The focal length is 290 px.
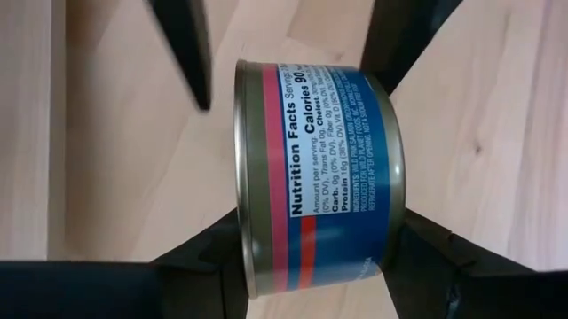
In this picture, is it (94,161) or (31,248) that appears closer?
(31,248)

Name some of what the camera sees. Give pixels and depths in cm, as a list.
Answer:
- tabletop [116, 159]: 20.0 cm
- blue-labelled tin [316, 173]: 7.4 cm

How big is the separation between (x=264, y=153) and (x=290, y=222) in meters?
0.02

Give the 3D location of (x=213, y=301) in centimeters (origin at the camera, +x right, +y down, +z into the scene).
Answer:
(-1.4, 2.7, 5.5)

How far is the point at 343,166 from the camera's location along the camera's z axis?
75mm

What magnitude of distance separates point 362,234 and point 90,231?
18.9 centimetres

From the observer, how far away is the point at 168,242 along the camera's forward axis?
0.19 meters

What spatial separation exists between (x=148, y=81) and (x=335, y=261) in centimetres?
19.8

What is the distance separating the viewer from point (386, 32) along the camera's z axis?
9.7cm

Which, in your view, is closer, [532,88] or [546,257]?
[546,257]

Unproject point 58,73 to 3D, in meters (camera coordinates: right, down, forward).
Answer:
(-0.140, -0.054, 0.175)

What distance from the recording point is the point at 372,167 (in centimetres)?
7.7

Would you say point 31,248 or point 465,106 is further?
point 465,106

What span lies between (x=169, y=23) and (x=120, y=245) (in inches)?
6.37

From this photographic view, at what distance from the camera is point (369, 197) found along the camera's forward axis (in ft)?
0.25

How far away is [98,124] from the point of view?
0.21m

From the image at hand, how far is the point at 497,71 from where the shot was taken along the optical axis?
0.21 metres

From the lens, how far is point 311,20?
0.23m
